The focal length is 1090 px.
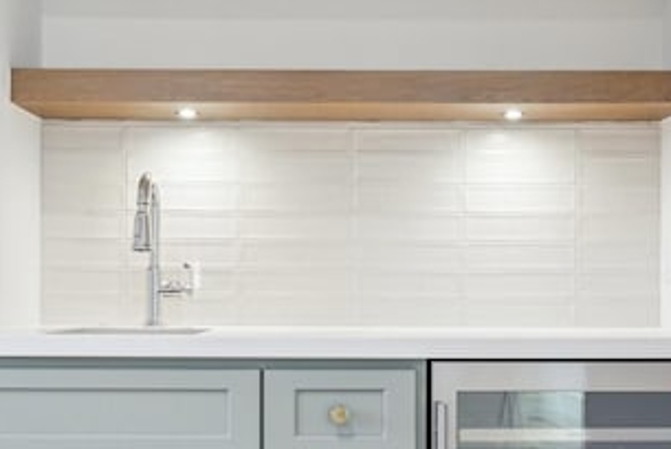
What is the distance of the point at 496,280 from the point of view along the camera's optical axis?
2.75 meters

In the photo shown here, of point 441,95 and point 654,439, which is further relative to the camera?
point 441,95

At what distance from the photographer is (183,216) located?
276 cm

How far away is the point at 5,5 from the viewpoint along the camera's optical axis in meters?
2.49

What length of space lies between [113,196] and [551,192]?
1.11 metres

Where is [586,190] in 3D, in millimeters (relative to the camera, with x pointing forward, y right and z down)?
(2763, 635, -85)

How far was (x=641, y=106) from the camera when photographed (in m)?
2.54

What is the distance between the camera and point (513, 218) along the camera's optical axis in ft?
9.07

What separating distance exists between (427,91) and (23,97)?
3.02 feet

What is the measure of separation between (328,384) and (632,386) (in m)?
0.58

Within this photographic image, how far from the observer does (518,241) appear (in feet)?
9.06

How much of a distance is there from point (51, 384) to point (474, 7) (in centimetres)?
144

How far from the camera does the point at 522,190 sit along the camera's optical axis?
9.08ft

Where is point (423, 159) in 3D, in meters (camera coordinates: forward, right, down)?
(2.78, 0.22, -0.16)

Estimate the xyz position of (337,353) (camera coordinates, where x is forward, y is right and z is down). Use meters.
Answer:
(2.04, 0.00, 0.24)

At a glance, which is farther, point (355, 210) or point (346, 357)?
point (355, 210)

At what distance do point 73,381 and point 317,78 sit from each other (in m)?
0.90

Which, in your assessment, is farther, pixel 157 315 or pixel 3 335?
pixel 157 315

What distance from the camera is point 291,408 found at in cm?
204

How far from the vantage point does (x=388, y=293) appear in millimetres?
2750

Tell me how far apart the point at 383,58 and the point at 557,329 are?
31.9 inches
